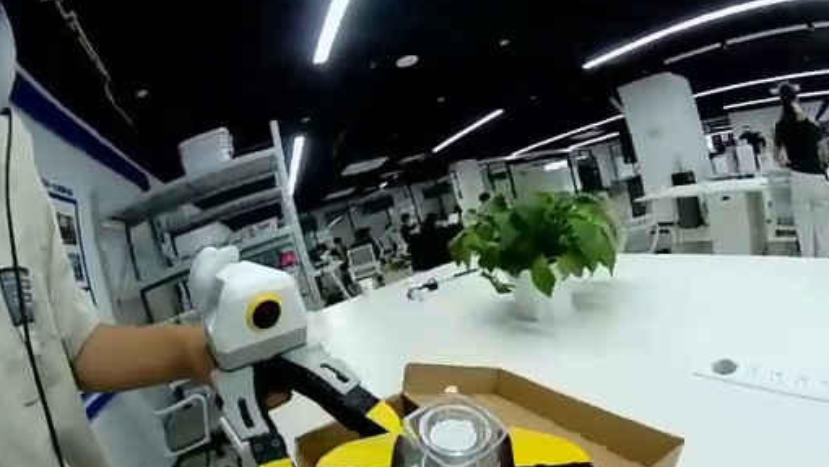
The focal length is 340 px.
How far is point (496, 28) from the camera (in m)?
2.621
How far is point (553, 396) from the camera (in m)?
0.396
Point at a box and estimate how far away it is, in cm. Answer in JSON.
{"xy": [633, 461], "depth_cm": 27.8}
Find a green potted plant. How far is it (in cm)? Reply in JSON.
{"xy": [545, 240], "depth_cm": 66.9}
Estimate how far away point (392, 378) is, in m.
0.677
